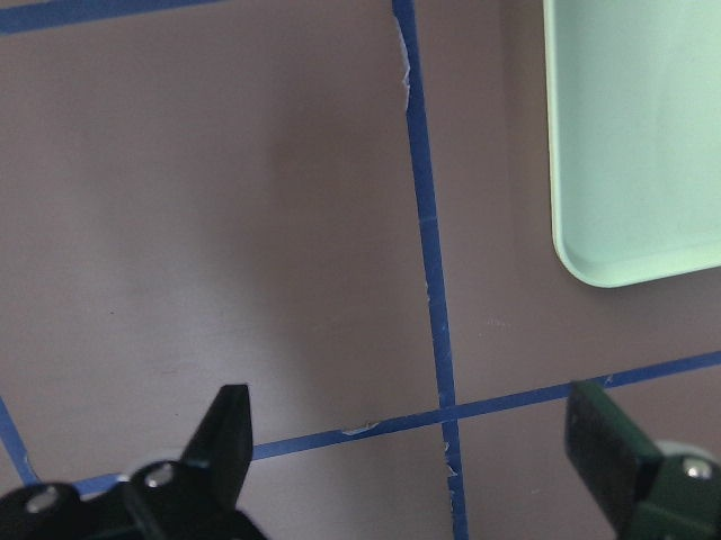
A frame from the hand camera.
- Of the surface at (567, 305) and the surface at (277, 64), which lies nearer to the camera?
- the surface at (277, 64)
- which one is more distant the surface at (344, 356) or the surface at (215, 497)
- the surface at (344, 356)
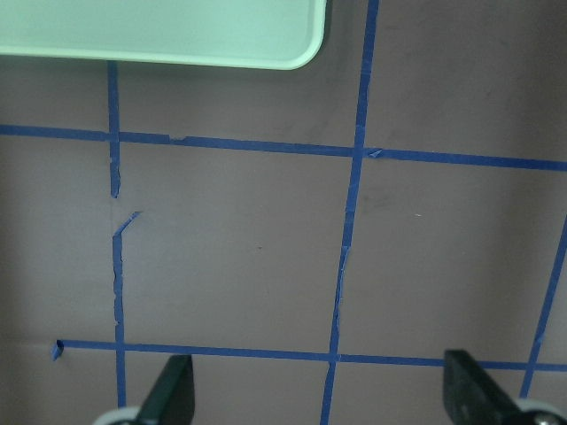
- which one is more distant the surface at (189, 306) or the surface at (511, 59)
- the surface at (189, 306)
